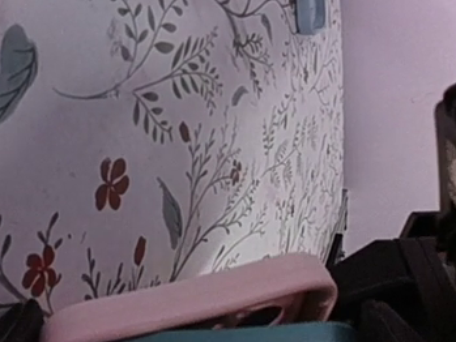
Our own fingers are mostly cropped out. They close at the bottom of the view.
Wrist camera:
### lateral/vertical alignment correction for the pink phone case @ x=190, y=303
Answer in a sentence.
Depth aside, aligning with the pink phone case needs a move of 0.002 m left and 0.014 m up.

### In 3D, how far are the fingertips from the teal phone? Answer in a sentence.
Distance from the claw tips to the teal phone is estimated at 0.018 m.

